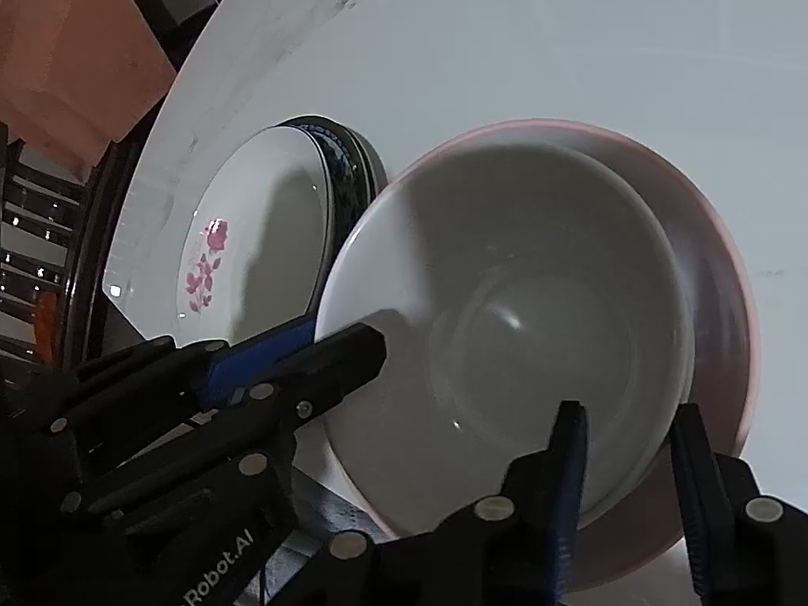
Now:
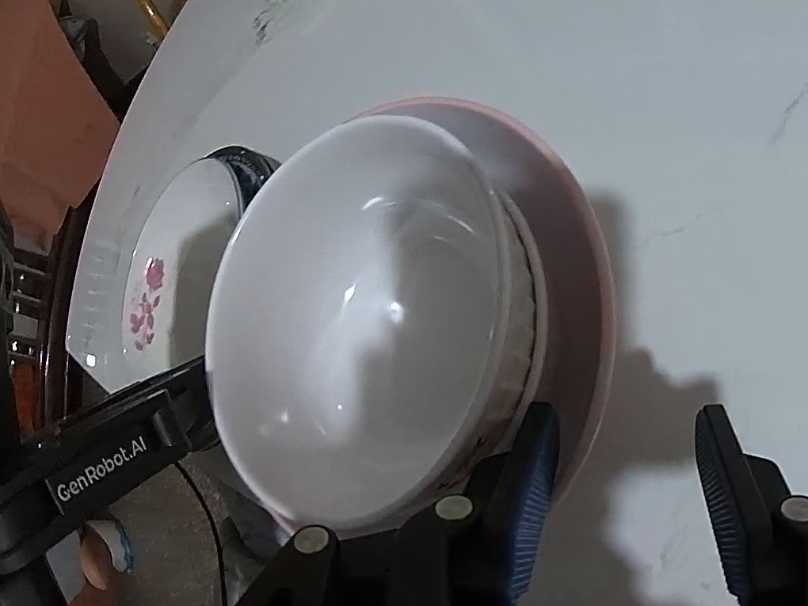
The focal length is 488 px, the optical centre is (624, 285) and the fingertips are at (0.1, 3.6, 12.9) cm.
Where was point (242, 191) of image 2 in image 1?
[328, 165]
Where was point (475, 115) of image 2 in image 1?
[612, 143]
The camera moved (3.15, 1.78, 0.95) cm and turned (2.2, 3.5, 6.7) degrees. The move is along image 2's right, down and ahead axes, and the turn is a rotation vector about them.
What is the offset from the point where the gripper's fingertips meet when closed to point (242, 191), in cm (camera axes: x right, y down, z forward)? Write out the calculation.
Same point in image 1: (328, 165)
Lens distortion: too large to triangulate
Depth by eye ~ 20.3 cm
Right of the camera ~ -21.0 cm
Down from the camera ~ -5.2 cm
Offset = (right, down, depth) - fingertips = (-21.0, -5.2, 20.3) - (0.1, 3.6, 12.9) = (-21.1, -8.8, 7.4) cm
Between the fingers? no
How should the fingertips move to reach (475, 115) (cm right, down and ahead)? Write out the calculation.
Same point in image 1: (612, 143)
Lens distortion: too large to triangulate
Depth by eye ~ 13.9 cm
Right of the camera ~ -4.6 cm
Down from the camera ~ -5.2 cm
Offset = (right, down, depth) - fingertips = (-4.6, -5.2, 13.9) - (0.1, 3.6, 12.9) = (-4.7, -8.8, 1.0) cm
Between the fingers? no
